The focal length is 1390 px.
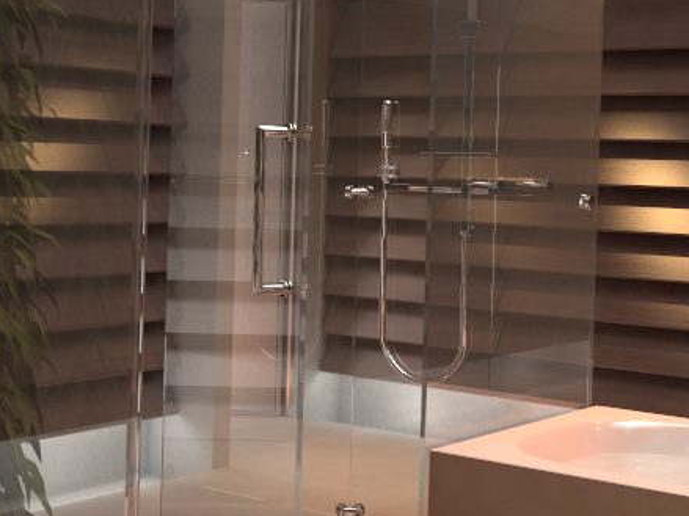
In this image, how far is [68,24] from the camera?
1.80 m

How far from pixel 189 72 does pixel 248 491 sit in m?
1.16

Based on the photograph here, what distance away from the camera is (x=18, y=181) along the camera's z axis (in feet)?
5.75

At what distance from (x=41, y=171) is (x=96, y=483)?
1.43ft

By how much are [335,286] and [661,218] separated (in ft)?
5.65

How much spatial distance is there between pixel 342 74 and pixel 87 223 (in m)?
2.81

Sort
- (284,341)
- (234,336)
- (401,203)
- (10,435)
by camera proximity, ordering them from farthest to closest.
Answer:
(401,203)
(234,336)
(284,341)
(10,435)

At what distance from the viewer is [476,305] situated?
3652 mm

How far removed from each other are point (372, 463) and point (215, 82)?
1.60 metres

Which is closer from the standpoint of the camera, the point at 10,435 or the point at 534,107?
the point at 10,435

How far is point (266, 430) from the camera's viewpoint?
3.40 metres

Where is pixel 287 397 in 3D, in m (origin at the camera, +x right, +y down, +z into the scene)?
(-0.13, 0.33, 3.29)

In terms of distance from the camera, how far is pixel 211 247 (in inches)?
146

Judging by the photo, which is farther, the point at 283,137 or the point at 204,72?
the point at 204,72

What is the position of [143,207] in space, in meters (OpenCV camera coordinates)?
(-0.28, -0.07, 1.93)

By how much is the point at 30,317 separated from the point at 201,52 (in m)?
2.07

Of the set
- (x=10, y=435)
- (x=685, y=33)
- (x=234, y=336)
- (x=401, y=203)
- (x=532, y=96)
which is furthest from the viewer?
(x=685, y=33)

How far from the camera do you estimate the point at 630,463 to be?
3.80 m

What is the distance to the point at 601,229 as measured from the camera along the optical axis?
5.83m

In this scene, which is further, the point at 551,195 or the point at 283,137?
the point at 551,195

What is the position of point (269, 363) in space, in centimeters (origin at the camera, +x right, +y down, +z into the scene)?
(-18, 25, 338)

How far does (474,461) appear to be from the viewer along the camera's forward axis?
3.41m

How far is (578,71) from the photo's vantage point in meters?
4.03
